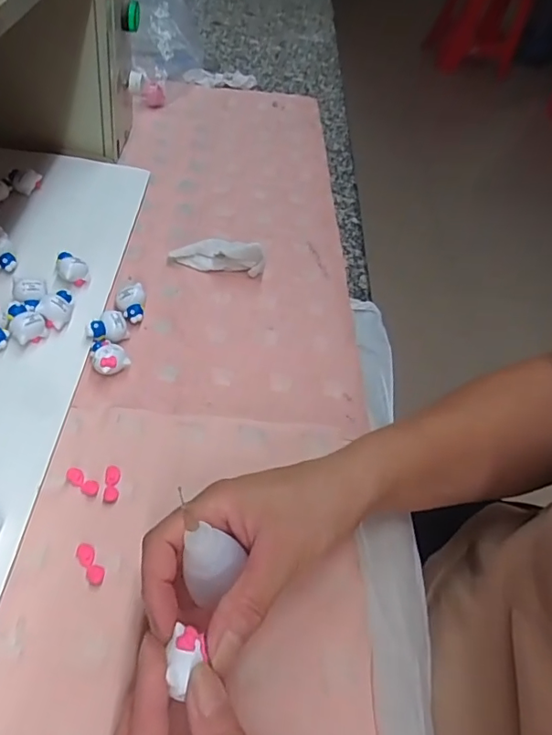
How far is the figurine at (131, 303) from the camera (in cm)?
43.8
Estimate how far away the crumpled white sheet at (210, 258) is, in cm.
48.5
